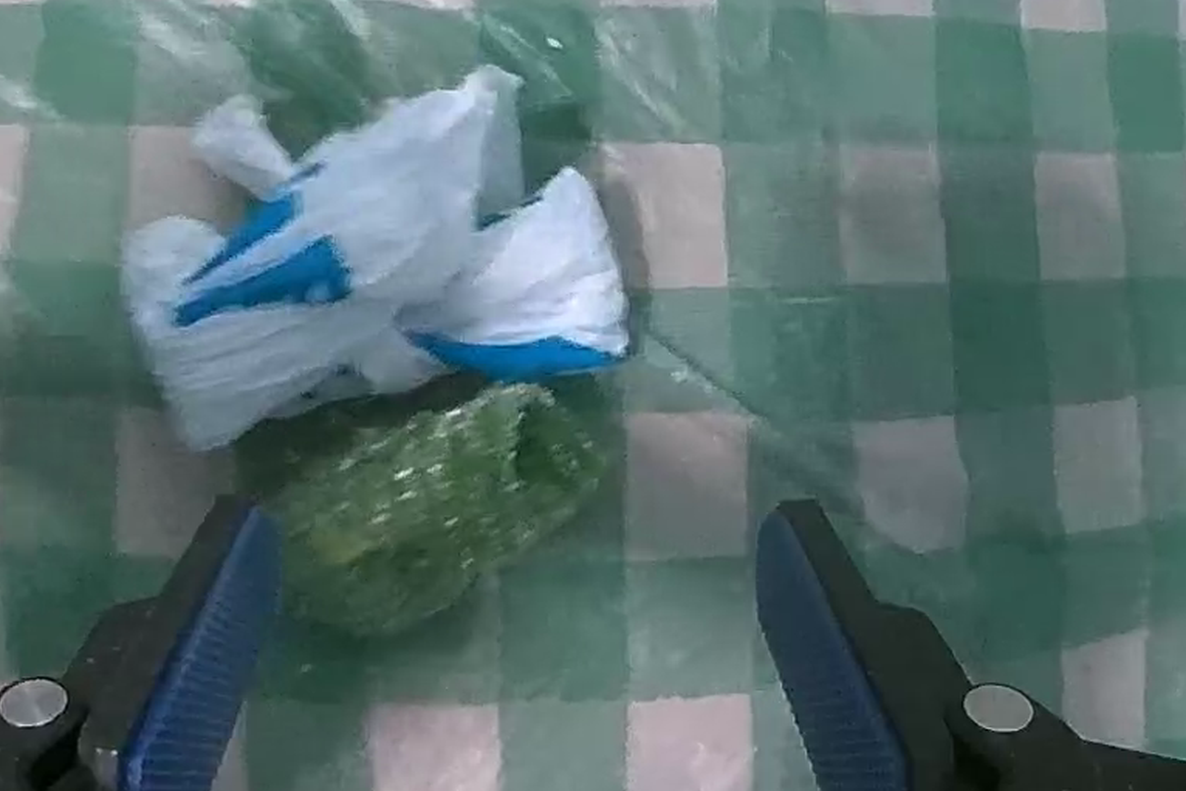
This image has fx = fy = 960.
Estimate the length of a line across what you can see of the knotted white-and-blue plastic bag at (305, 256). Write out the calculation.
Real size: about 10.2 cm
Opposite edges: (125, 293), (595, 197)
Apparent size = sqrt((595 - 125)^2 + (293 - 197)^2) = 480 px
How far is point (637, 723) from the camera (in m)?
0.21
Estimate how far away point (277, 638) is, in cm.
20.6
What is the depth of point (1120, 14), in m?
0.23
